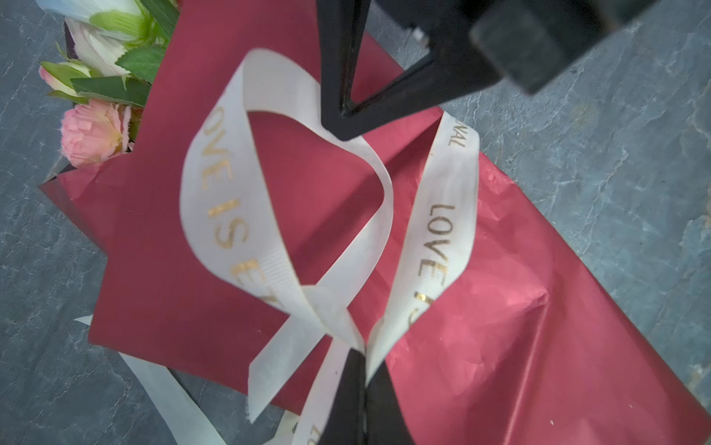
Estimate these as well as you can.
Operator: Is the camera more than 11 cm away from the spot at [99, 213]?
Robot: yes
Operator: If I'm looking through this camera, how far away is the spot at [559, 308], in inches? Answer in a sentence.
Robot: The range from the camera to the spot at [559, 308] is 5.6 in.
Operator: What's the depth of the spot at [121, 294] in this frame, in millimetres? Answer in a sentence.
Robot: The estimated depth of the spot at [121, 294] from the camera is 162 mm.
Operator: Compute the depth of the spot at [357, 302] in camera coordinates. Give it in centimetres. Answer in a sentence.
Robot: From the viewpoint of this photo, the spot at [357, 302] is 16.2 cm away.
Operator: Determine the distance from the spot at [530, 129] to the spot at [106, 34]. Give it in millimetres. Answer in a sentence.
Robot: The real-world distance between the spot at [530, 129] and the spot at [106, 34] is approximately 308 mm.
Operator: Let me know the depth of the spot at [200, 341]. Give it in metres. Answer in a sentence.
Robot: The spot at [200, 341] sits 0.169 m from the camera.
